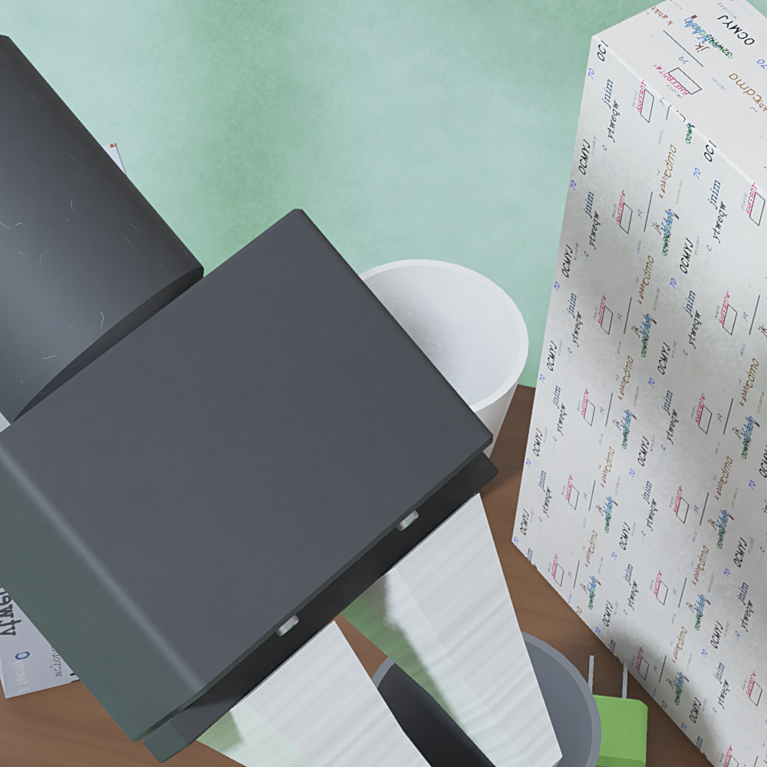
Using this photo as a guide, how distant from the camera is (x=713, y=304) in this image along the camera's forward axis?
0.770 m

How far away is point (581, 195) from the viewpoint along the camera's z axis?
2.646 ft

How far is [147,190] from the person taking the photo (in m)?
1.500

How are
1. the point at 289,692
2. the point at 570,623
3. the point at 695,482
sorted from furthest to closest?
the point at 570,623, the point at 695,482, the point at 289,692

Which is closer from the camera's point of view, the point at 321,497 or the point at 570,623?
the point at 321,497

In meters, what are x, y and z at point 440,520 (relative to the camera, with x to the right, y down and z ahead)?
(0.012, 0.028, 0.505)

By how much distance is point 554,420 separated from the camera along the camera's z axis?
0.893 metres

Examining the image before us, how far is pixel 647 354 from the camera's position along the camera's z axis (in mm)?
817

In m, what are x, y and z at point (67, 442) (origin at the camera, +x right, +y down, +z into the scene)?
(-0.059, 0.011, 0.467)

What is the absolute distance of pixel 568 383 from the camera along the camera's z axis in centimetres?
87.2

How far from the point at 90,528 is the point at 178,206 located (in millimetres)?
1052

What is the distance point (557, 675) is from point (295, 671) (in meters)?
0.356

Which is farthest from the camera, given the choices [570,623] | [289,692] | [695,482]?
[570,623]

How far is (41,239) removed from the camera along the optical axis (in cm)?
47.9

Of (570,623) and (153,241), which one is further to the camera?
(570,623)

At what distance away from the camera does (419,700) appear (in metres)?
0.841

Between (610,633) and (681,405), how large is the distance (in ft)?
0.486

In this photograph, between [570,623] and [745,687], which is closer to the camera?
[745,687]

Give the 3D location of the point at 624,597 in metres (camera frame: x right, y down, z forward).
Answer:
(0.088, 0.078, 0.910)

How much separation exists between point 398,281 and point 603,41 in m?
0.211

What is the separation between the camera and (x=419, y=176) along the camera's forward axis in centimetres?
143.5

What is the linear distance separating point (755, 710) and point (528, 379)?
69.8cm

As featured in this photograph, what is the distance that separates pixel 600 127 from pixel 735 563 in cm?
15.7
